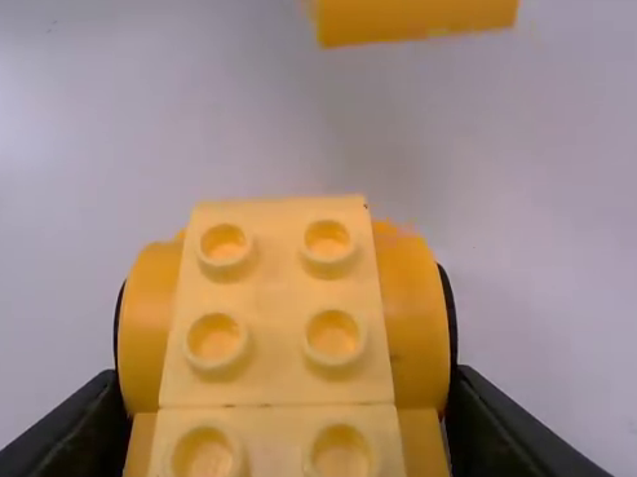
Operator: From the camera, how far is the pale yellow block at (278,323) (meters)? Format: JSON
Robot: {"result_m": 0.07}
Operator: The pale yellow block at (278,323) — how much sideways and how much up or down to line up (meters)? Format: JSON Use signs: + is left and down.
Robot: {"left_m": 0.00, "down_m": -0.03}
